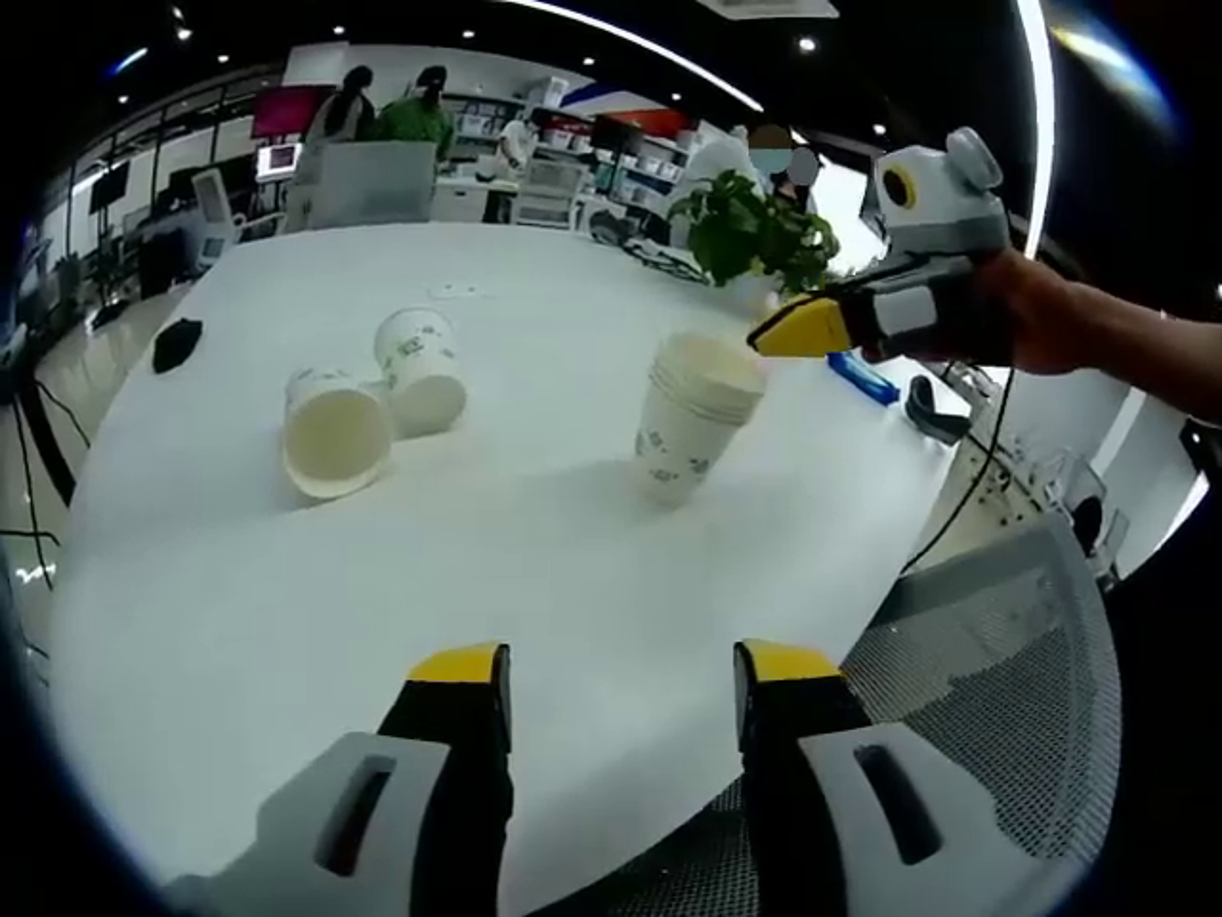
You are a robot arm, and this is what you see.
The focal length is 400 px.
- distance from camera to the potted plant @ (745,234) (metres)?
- 0.670 metres or so.
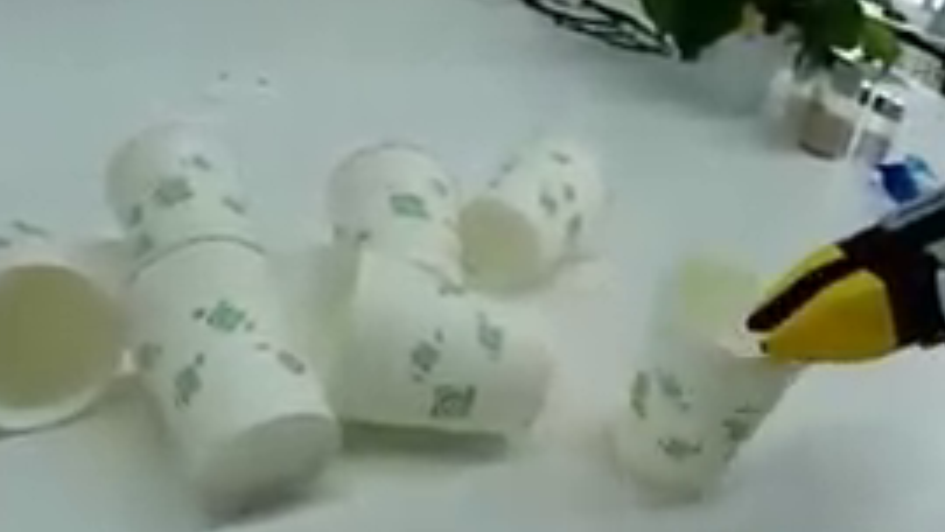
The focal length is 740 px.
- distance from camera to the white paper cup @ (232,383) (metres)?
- 0.239 metres or so.
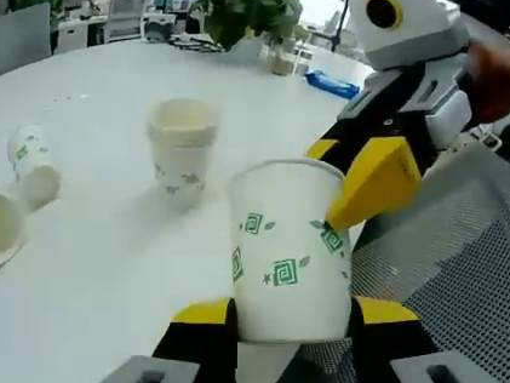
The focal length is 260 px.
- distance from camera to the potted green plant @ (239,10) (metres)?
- 0.615 metres or so.
